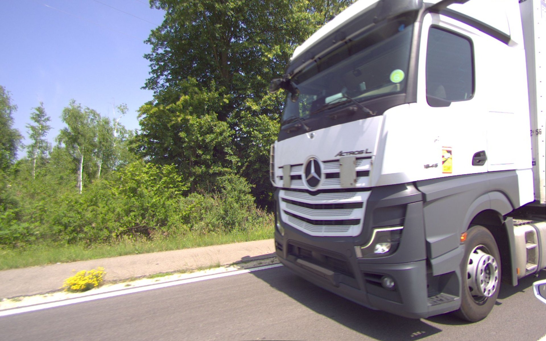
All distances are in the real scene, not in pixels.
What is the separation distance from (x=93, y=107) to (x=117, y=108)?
2.11 meters

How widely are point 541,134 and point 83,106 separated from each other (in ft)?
110

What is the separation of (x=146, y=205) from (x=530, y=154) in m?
9.15

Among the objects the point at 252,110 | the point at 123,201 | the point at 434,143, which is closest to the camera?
the point at 434,143

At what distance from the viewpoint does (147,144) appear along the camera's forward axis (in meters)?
14.1

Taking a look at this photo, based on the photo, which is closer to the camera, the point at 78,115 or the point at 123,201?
the point at 123,201

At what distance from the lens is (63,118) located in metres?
26.2

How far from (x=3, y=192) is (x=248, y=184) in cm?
688

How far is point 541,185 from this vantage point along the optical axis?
12.8 ft

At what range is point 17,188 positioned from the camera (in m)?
8.02

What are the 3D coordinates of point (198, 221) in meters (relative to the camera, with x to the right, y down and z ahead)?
(-2.73, 1.67, 10.02)

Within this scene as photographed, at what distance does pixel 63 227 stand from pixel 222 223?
4750 millimetres

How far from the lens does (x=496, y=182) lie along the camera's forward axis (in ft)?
10.5

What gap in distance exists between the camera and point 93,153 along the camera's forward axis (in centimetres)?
2803

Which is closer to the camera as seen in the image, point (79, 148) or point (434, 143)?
point (434, 143)

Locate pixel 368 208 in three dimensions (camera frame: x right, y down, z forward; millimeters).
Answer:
(1371, 506, 4105)

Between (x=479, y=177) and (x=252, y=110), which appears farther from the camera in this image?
(x=252, y=110)

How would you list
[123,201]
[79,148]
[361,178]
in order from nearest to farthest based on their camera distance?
[361,178] < [123,201] < [79,148]

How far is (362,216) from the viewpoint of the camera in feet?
13.9

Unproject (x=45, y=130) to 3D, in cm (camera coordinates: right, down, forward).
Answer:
(-2073, -368, 2530)

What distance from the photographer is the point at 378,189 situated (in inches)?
156

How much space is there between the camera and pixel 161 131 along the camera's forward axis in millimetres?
11848

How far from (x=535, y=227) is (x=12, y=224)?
428 inches
